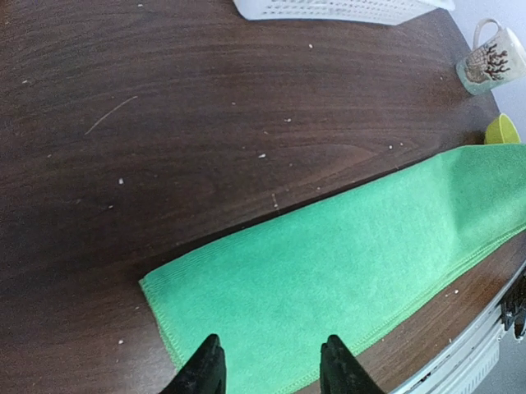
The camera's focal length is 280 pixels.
[request] If you covered the half of the photo that doesn't show the part of the green towel at pixel (348, 264), which half would stay visible, right or left?
[reply] Right.
[request] If the photo were flipped horizontally, which side would the basket at pixel (375, 11) be on, left or right?
[reply] Left.
